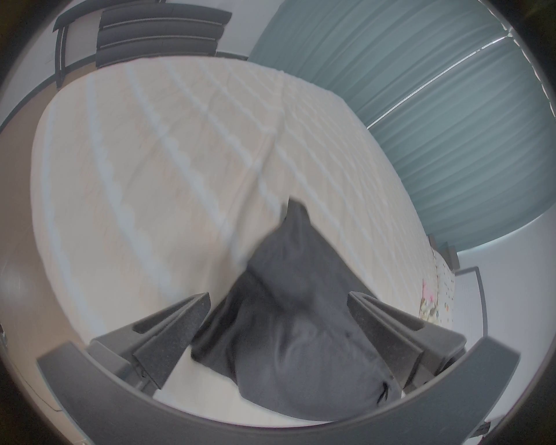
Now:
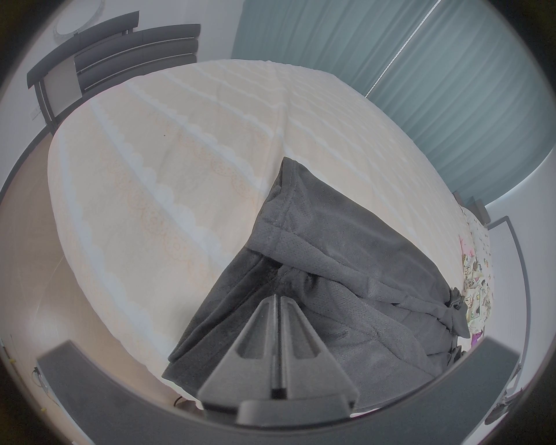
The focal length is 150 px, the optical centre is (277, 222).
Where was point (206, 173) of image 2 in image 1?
[170, 201]
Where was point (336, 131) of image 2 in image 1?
[321, 165]
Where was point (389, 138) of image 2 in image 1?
[375, 177]
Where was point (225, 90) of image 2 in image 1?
[220, 99]
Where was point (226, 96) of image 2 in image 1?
[218, 107]
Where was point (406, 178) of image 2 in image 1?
[381, 221]
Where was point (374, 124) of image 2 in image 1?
[365, 160]
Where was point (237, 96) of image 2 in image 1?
[230, 110]
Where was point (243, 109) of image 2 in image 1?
[229, 128]
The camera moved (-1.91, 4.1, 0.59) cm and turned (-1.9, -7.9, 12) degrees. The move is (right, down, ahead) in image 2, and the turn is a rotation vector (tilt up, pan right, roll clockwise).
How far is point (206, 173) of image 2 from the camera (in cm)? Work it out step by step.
Match in image 1: (170, 201)
Lens distortion: too large to triangulate
Depth: about 12.8 cm
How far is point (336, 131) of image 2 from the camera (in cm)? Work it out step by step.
Match in image 1: (321, 165)
Lens distortion: too large to triangulate
Depth: about 26.1 cm
